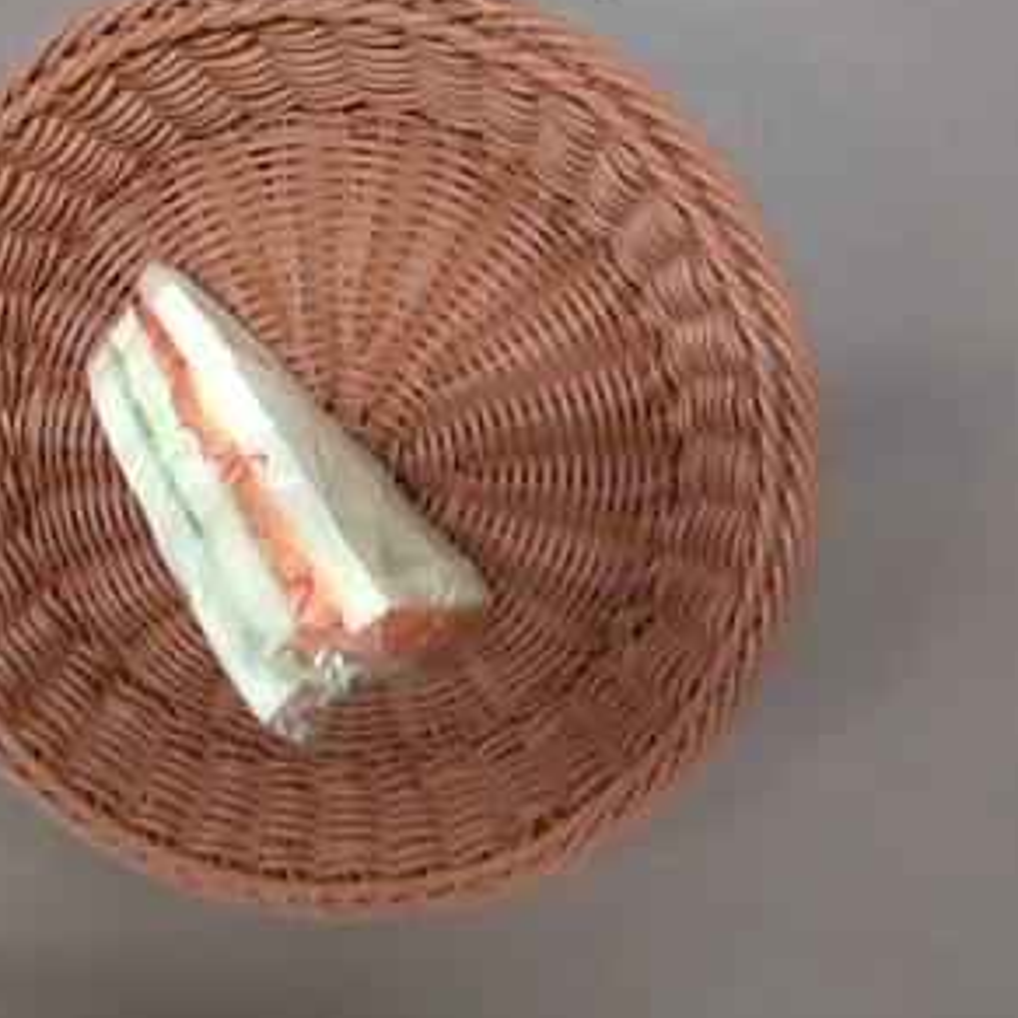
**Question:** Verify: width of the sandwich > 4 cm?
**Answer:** Yes

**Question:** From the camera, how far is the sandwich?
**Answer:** About 36.5 cm

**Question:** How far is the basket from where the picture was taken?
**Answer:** About 41.3 cm

